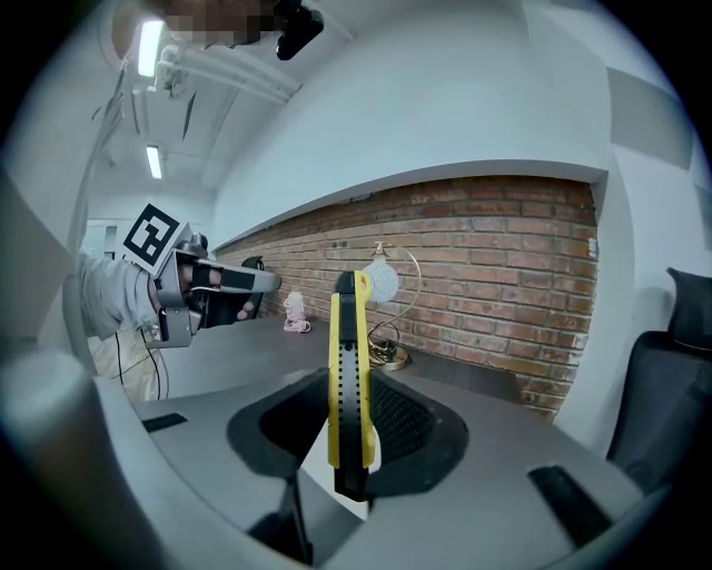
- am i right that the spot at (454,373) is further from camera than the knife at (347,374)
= yes
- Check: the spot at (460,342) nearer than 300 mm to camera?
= no
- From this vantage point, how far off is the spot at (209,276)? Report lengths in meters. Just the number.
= 0.150
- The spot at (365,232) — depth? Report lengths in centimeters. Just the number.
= 78.0
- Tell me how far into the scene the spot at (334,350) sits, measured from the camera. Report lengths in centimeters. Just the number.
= 11.1
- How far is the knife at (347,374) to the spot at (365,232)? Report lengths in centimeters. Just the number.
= 75.1
